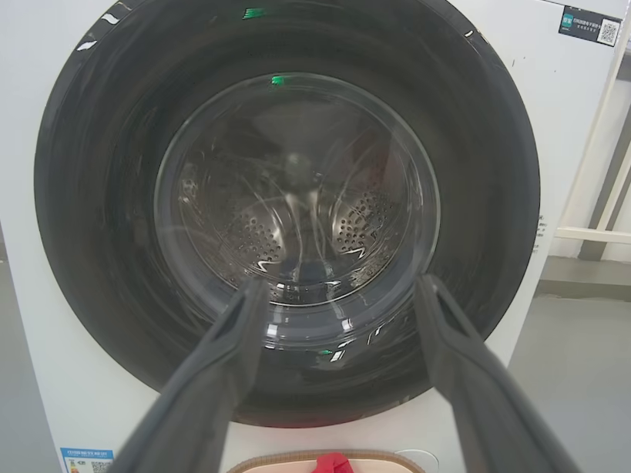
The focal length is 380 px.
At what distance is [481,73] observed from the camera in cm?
31.2

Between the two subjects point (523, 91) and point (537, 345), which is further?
point (537, 345)

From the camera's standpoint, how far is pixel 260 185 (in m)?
0.42

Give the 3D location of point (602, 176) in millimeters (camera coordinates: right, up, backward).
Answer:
(1112, 233, -1361)

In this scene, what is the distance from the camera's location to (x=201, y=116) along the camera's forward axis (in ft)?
1.16

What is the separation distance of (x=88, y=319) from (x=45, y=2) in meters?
0.29

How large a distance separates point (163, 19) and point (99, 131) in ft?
0.35

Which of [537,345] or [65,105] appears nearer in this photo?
[65,105]

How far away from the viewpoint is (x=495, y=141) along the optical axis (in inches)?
13.21

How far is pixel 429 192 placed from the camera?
39.4cm

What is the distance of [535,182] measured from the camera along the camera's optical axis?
0.34m

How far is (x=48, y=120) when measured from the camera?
1.032 feet

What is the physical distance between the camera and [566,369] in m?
0.93

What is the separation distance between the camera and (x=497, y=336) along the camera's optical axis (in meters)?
0.47

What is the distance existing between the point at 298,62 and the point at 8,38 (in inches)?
9.63

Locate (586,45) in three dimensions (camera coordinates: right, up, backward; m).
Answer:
(0.272, 0.191, -0.346)

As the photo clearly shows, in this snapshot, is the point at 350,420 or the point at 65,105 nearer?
the point at 65,105

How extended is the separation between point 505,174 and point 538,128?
8.2cm

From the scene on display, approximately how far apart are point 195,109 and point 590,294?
1533 mm

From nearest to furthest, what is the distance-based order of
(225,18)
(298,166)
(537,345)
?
1. (225,18)
2. (298,166)
3. (537,345)

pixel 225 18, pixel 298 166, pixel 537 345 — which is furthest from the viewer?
pixel 537 345

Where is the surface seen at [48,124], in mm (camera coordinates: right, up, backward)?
(-220, 93, -316)

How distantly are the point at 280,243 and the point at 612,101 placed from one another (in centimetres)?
145.0
